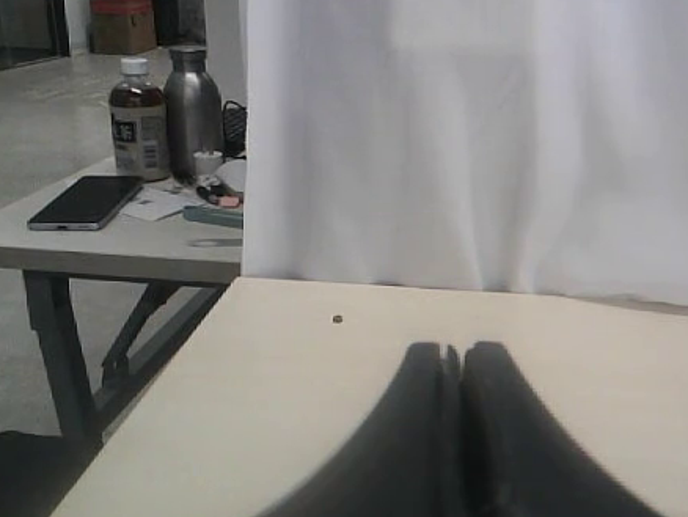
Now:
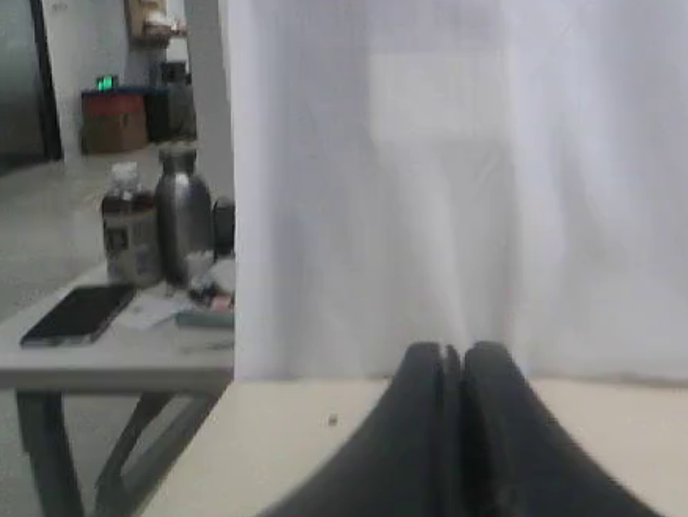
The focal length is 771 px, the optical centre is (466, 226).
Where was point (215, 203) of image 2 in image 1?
[225, 104]
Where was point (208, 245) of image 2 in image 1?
[217, 145]
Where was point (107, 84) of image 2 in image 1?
out of view
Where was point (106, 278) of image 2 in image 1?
[113, 170]
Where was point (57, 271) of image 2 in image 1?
[62, 167]
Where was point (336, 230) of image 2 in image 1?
[351, 132]
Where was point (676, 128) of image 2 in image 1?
out of view
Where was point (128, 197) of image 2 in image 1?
[137, 91]
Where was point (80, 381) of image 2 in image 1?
[88, 265]
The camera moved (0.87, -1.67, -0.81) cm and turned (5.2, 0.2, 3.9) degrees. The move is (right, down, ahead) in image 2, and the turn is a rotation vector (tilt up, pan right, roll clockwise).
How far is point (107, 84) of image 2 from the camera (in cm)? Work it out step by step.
Same point in image 1: out of view, so can't triangulate
Depth by eye ≈ 478.4 cm
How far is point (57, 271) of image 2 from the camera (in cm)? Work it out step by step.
Same point in image 1: (62, 167)
Lens distortion: small
With the camera's turn undone = (62, 167) rotated by (-5.2, -0.2, -3.9) degrees = (58, 265)
Shift in y = 265 - 271 = -6 px, too small to triangulate
Depth by eye ≈ 299.8 cm
